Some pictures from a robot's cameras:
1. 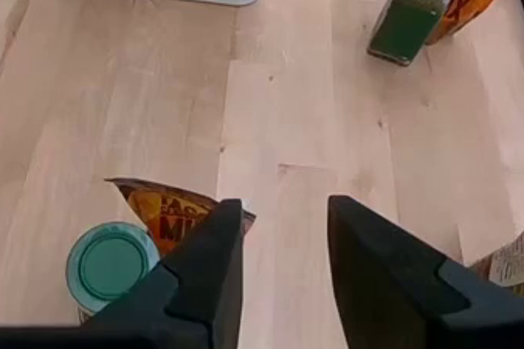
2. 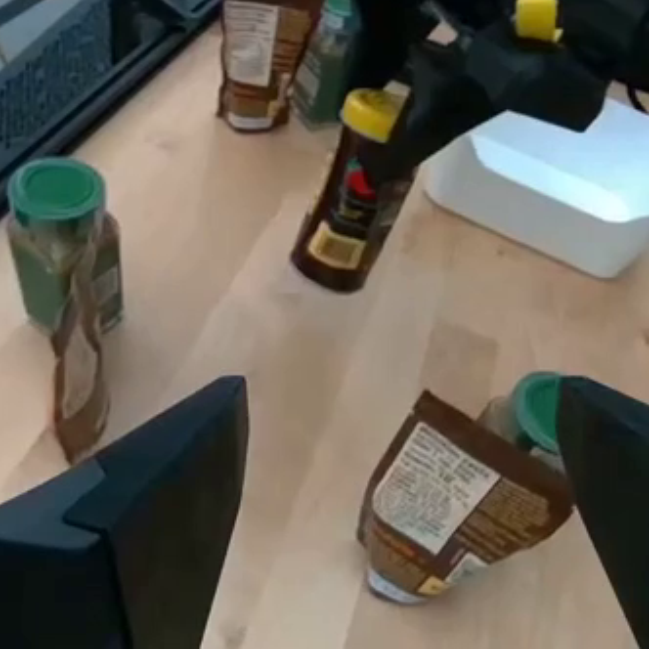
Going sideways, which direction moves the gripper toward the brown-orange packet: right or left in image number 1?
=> Left
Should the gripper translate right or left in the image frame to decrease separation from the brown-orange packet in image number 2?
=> Right
